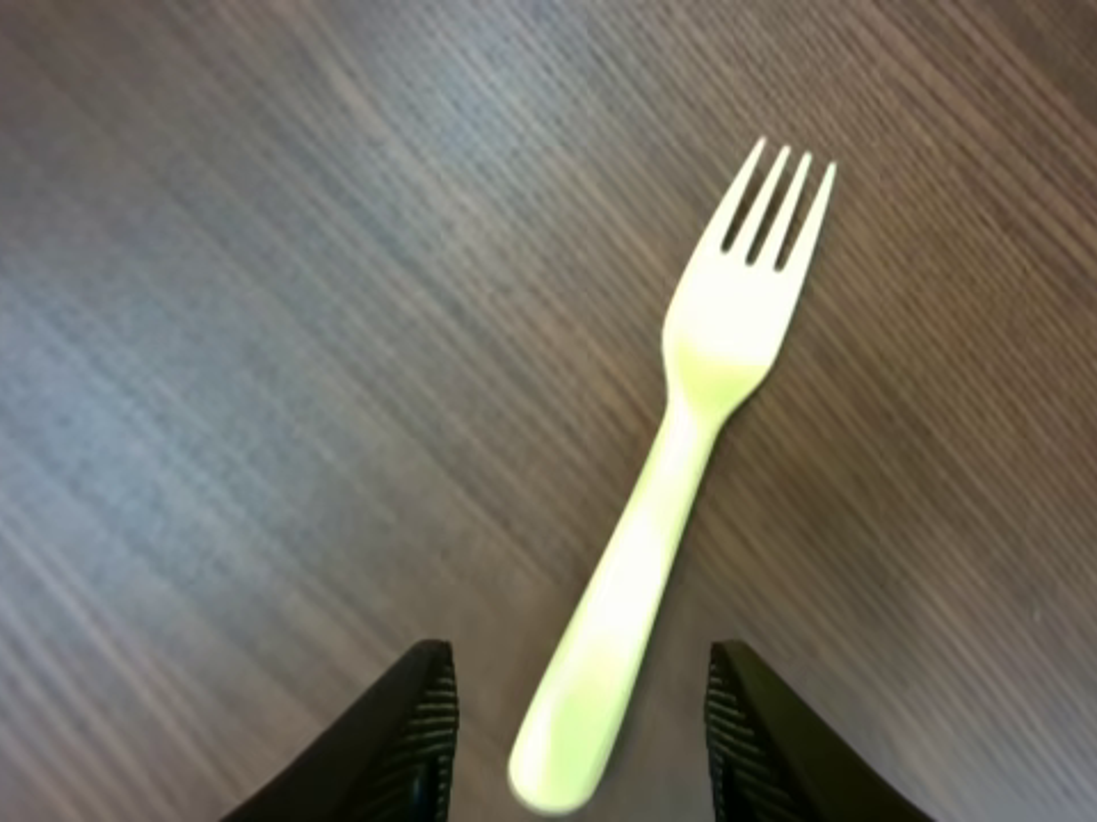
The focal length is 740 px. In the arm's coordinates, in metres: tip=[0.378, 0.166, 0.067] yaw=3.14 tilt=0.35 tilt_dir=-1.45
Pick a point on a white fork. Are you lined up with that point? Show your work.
White fork: pixel (732, 307)
Spot straight below the gripper: (599, 518)
Offset right in the image ≈ 0.029 m
Offset up in the image ≈ 0.050 m
Image right, in the arm's axes = (cos(yaw), sin(yaw)) = (cos(3.14), sin(3.14)) = (-1.000, 0.002)
Image up, in the arm's axes = (-sin(yaw), cos(yaw)) = (-0.002, -1.000)
Move = offset right × image right + offset up × image up = 0.029 × (-1.000, 0.002) + 0.050 × (-0.002, -1.000) = (-0.029, -0.050) m
New position = tip + move = (0.378, 0.166) + (-0.029, -0.050) = (0.349, 0.116) m
Length of the move = √((-0.029)² + (-0.050)²) = 0.058 m
Lined up (within 0.02 m)? 0.058 ≥ 0.02, so no
